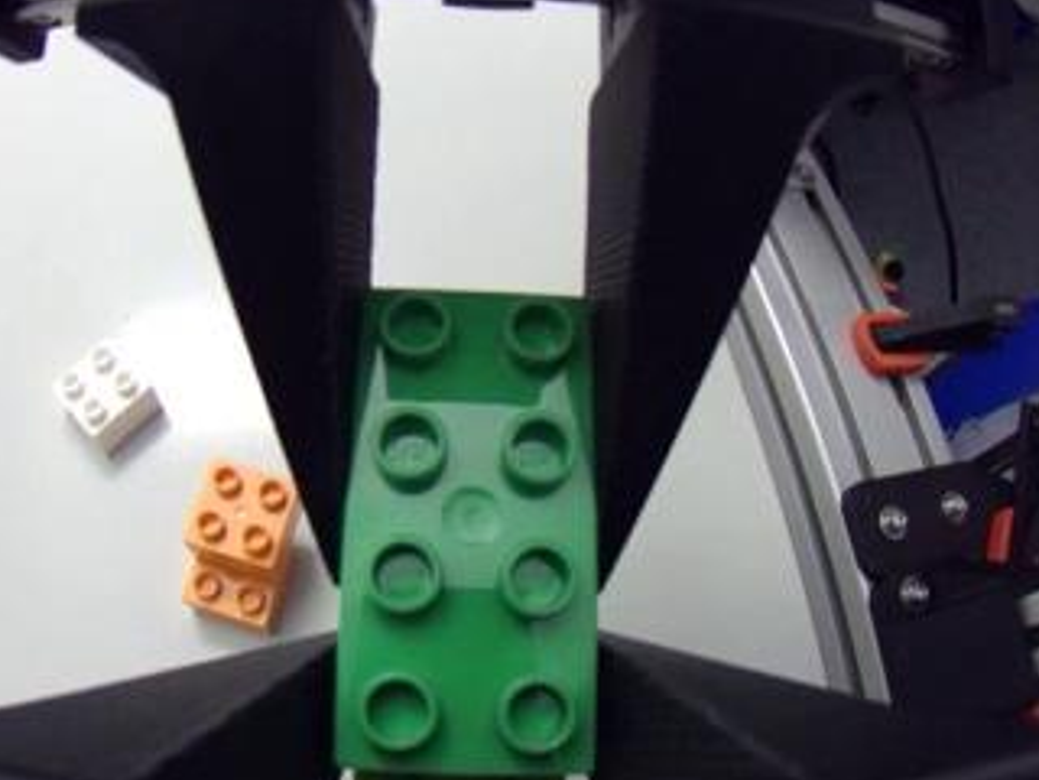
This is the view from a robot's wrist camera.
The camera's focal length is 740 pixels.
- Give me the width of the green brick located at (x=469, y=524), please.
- ~1.2 inches
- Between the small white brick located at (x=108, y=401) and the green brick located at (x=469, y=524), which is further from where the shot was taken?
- The small white brick
